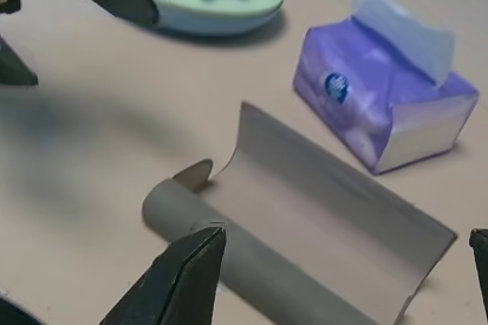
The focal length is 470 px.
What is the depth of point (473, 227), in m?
0.345
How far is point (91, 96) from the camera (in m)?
0.328
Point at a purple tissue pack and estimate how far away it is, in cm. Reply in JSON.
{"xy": [376, 75], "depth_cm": 34.5}
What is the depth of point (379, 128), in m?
0.329
